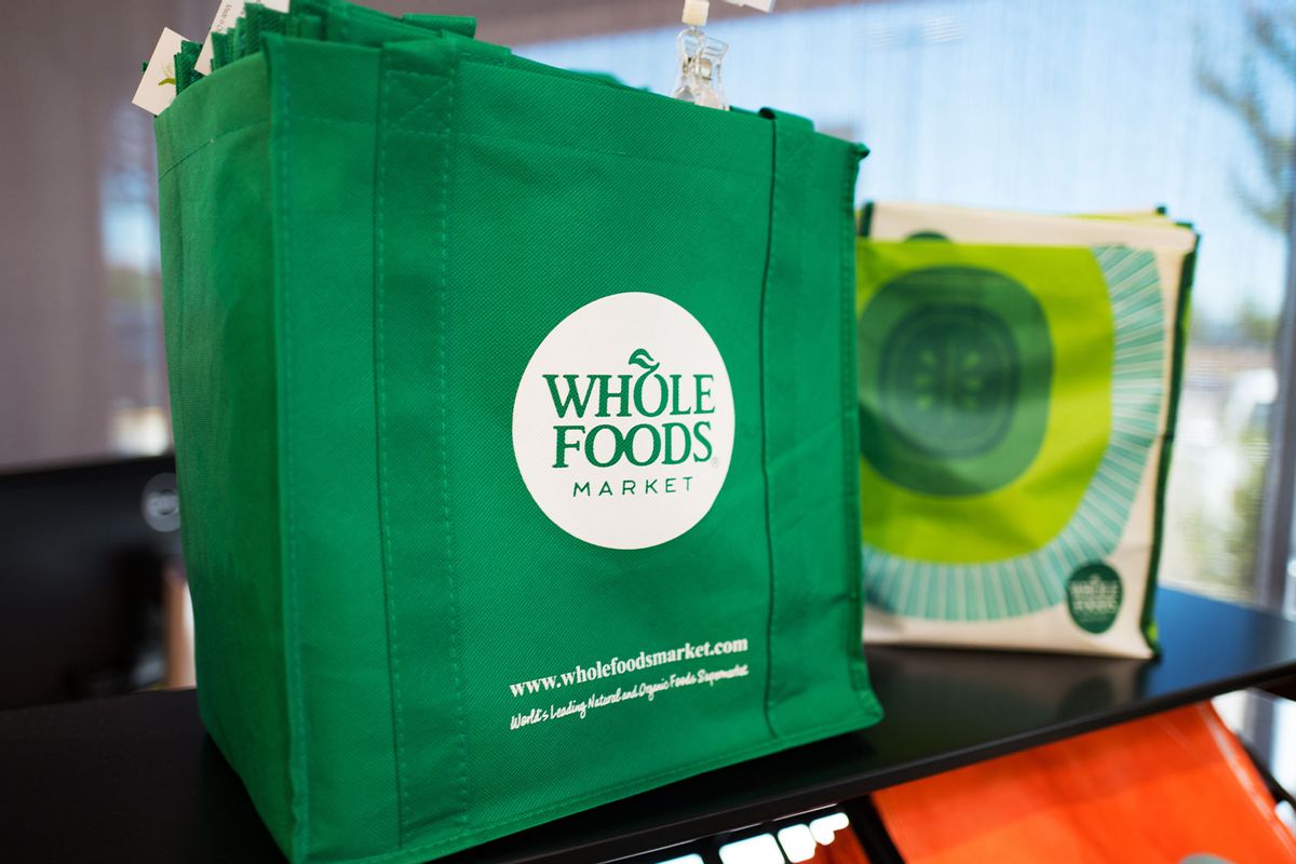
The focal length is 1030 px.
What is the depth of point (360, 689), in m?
0.476
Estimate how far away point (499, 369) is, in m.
0.500
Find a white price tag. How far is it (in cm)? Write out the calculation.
Position in the image: (160, 76)
Endpoints: (148, 111), (173, 30)
Size in the image = sqrt((173 - 148)^2 + (111 - 30)^2) = 85 px
Physical size ≈ 4.8 cm
Depth = focal length * physical size / size in the image = 1030 * 4.8 / 85 = 58.2 cm
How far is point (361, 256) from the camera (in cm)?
46.3
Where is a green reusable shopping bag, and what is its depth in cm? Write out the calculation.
Position in the image: (1016, 427)
Endpoints: (1009, 644), (1024, 216)
Size in the image = sqrt((1024 - 1009)^2 + (644 - 216)^2) = 428 px
Physical size ≈ 33.0 cm
Depth = focal length * physical size / size in the image = 1030 * 33.0 / 428 = 79.4 cm
